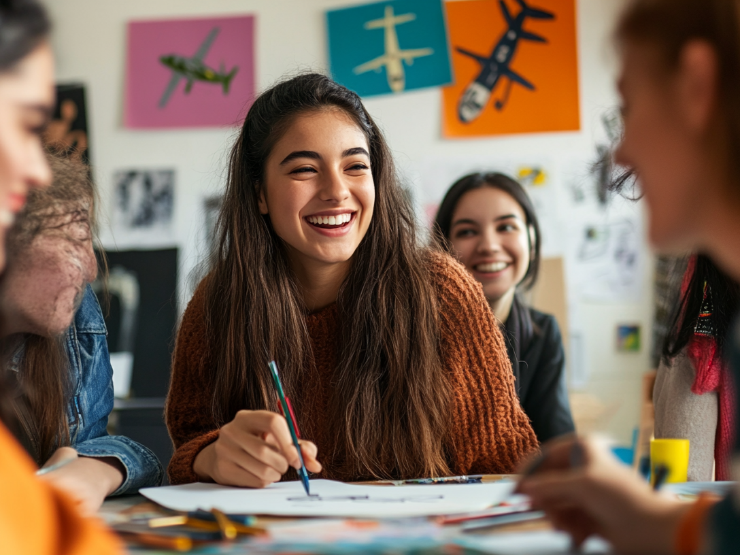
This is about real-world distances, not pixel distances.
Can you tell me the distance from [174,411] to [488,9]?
196 centimetres

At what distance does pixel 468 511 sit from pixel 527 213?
4.57ft

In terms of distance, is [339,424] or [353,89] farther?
[353,89]

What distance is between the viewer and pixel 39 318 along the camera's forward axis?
103 cm

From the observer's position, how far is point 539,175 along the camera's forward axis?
2.66 metres

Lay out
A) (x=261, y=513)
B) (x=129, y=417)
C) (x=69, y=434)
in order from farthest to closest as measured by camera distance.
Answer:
(x=129, y=417), (x=69, y=434), (x=261, y=513)

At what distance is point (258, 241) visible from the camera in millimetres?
1347

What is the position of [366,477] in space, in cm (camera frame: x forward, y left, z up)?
(109, 0, -28)

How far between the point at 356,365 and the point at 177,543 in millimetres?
663

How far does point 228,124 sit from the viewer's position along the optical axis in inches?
105

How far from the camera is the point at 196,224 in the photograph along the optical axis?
2668 mm

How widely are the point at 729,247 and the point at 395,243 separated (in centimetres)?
87

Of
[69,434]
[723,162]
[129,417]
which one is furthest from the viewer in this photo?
[129,417]

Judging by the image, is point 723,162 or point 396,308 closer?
point 723,162

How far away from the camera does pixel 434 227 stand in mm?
1929

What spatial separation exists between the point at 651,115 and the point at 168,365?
225 centimetres

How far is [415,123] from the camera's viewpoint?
2667 mm

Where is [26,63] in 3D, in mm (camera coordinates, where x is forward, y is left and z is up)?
(526, 233, 145)

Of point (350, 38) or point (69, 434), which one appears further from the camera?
point (350, 38)

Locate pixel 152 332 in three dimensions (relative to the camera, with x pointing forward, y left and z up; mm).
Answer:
(2590, 725, -182)

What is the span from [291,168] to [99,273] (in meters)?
1.53

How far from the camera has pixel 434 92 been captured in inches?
105

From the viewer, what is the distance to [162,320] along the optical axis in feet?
8.54
